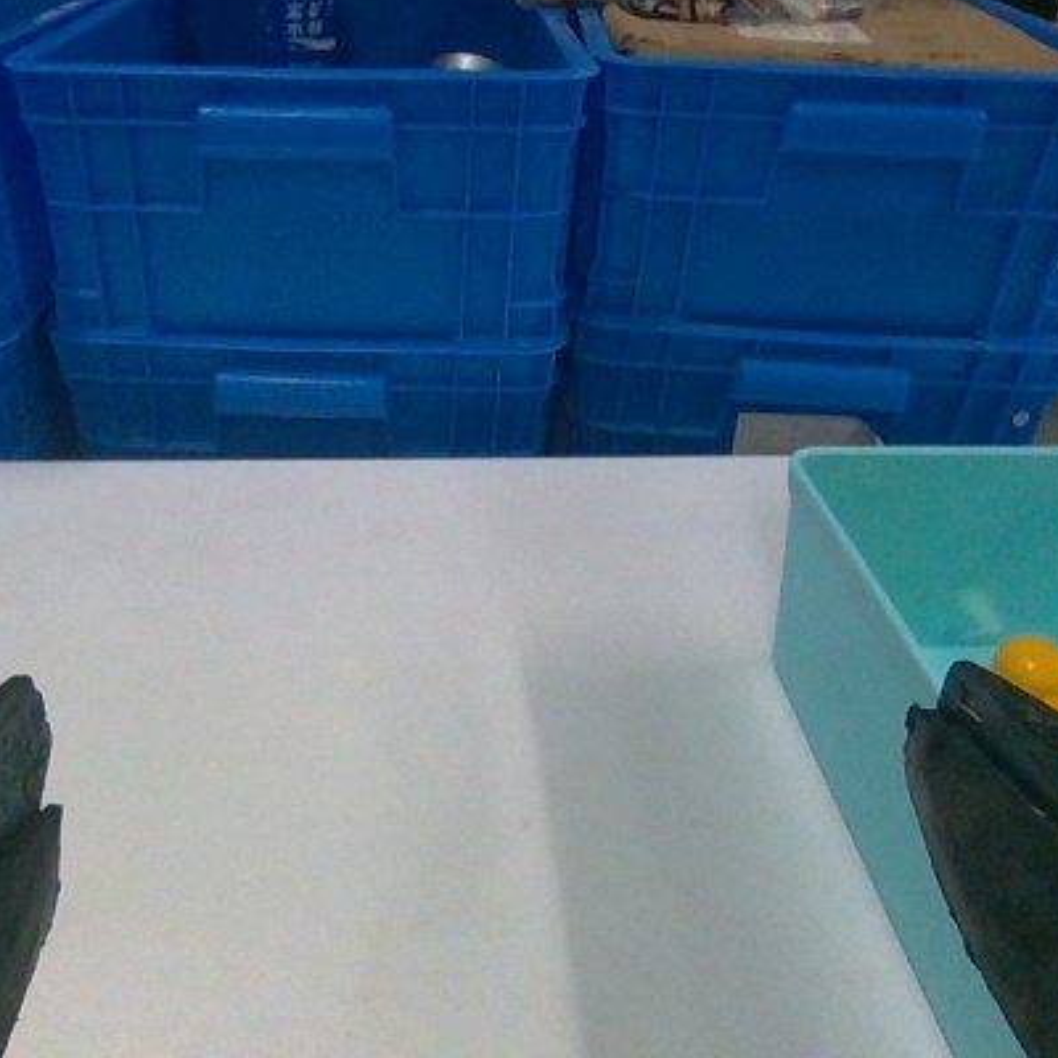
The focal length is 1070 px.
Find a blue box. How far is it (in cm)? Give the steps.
Position in the image: (236, 398)
Edge pixels: (73, 389), (549, 402)
Size in the image = √((549 - 73)² + (402 - 389)²) = 476 px
Real size ≈ 29.5 cm
Distance = focal length · real size / size in the image = 1070 · 29.5 / 476 = 66.3 cm
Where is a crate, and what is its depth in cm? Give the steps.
Position in the image: (379, 197)
Edge pixels: (40, 156), (572, 156)
Size in the image = 572 - 40 = 532 px
Real size ≈ 29.2 cm
Distance = focal length · real size / size in the image = 1070 · 29.2 / 532 = 58.7 cm
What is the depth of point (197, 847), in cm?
38.5
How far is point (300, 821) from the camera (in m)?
0.395
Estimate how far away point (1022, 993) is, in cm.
8.8
